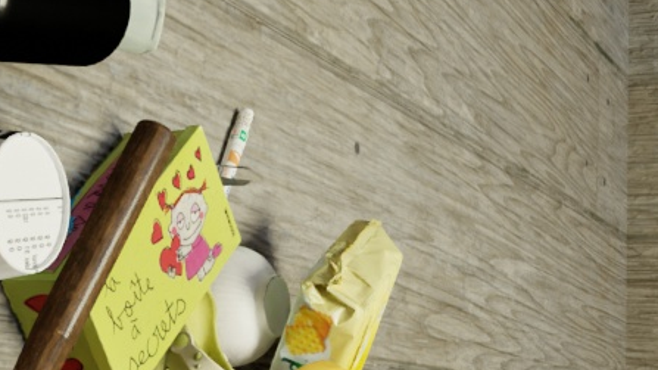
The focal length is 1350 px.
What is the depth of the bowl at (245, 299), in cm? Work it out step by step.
Edges: (243, 246), (243, 366)
True size ≈ 11.2 cm
Size in pixels = 366 - 246 = 120 px
Depth = focal length × true size / size in pixels = 1350 × 11.2 / 120 = 126.0 cm
